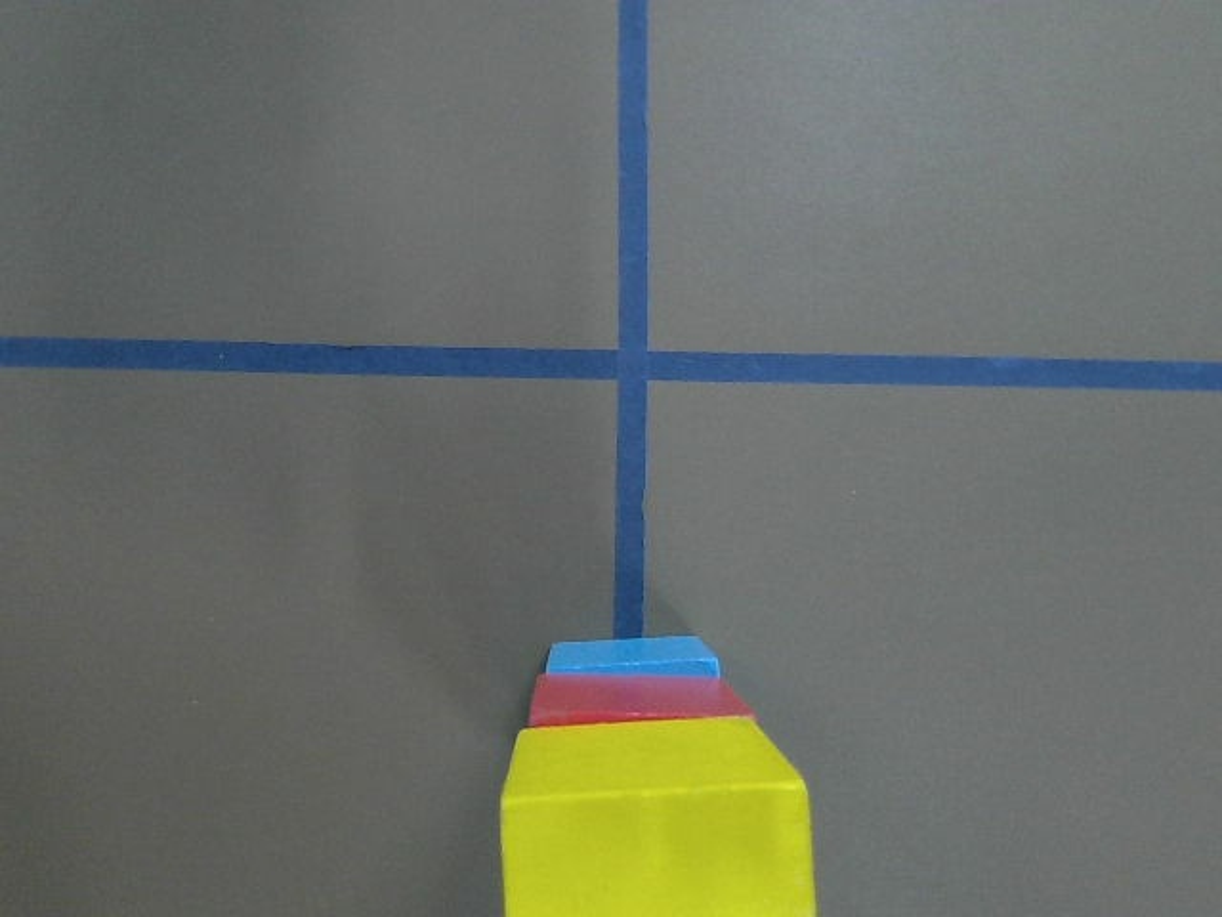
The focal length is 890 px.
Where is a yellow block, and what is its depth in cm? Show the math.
Position in the image: (663, 816)
Endpoints: (503, 817), (808, 817)
Size in the image = 808 - 503 = 305 px
Physical size: about 5.2 cm
Distance from the camera = focal length * physical size / size in the image = 890 * 5.2 / 305 = 15.2 cm
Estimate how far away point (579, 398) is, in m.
0.297
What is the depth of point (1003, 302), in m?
0.301
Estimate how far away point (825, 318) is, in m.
0.300
